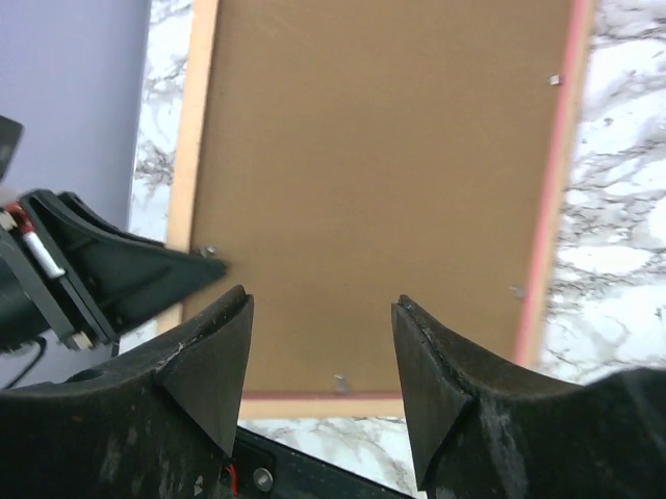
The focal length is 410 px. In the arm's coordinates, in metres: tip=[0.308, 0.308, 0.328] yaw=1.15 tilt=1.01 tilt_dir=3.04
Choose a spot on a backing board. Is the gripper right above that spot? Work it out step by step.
Backing board: at (376, 135)
Going straight down, the gripper lands at: (449, 288)
Error right in the image ~ -0.034 m
Error up in the image ~ 0.116 m
Image right, in the arm's axes = (cos(yaw), sin(yaw)) = (cos(1.15), sin(1.15)) = (0.408, 0.913)
Image up, in the arm's axes = (-sin(yaw), cos(yaw)) = (-0.913, 0.408)
Move = error right * image right + error up * image up = -0.034 * (0.408, 0.913) + 0.116 * (-0.913, 0.408) = (-0.120, 0.016) m
New position = tip + move = (0.308, 0.308) + (-0.120, 0.016) = (0.188, 0.324) m
Length of the move = sqrt((-0.120)**2 + 0.016**2) = 0.121 m
Lined up (within 0.02 m)? 0.121 >= 0.02, so no
